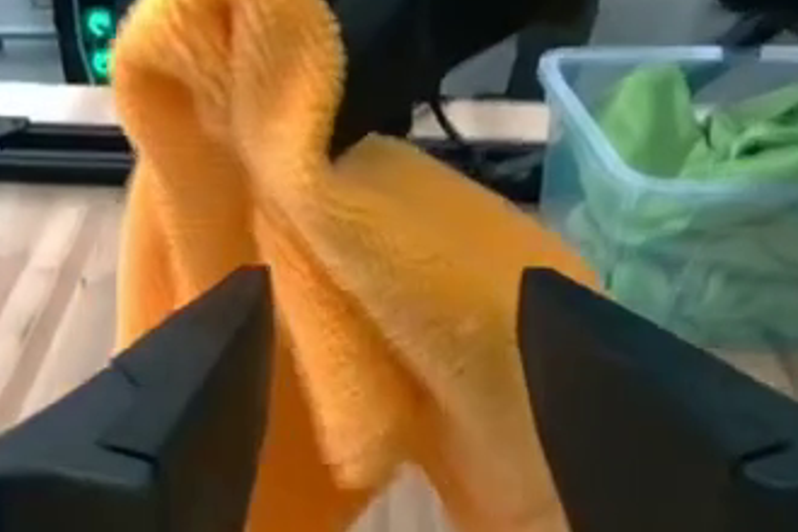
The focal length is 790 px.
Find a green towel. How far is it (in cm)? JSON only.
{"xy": [746, 264], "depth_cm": 49.4}
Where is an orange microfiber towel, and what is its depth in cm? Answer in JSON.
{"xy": [395, 247], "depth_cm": 11.9}
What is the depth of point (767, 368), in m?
0.520
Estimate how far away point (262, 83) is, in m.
0.118
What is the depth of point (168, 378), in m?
0.071
